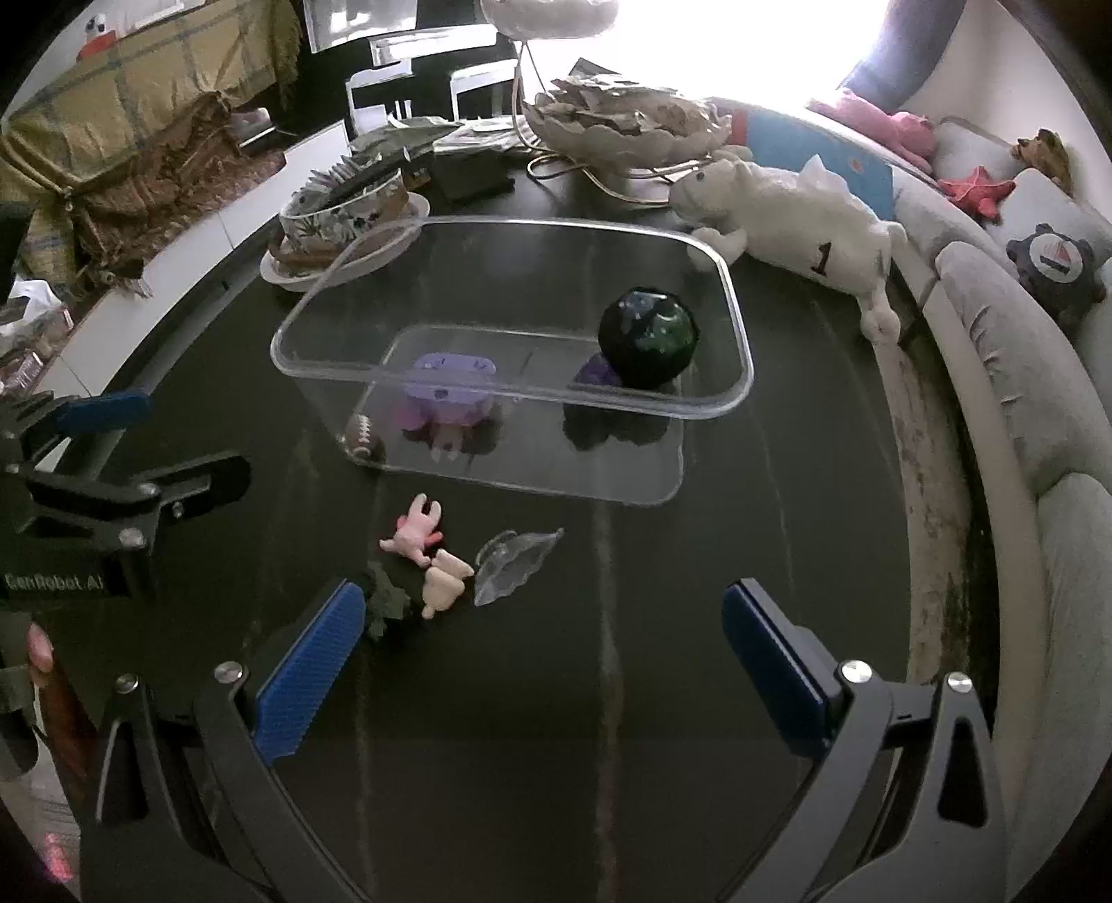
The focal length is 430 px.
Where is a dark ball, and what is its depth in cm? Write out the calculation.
Position in the image: (647, 334)
Edge pixels: (620, 296), (677, 377)
Size in the image = sqrt((677 - 620)^2 + (377 - 296)^2) = 99 px
Actual size: about 6.1 cm
Distance from the camera = focal length * actual size / size in the image = 430 * 6.1 / 99 = 26.5 cm
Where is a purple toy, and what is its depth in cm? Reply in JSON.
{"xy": [452, 383], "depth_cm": 16.6}
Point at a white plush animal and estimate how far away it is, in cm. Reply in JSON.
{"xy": [786, 209], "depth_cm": 33.4}
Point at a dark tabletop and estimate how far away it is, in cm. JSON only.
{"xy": [765, 556], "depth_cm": 21.8}
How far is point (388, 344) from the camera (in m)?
0.310
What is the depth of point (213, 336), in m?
0.352
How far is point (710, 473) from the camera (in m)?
0.250
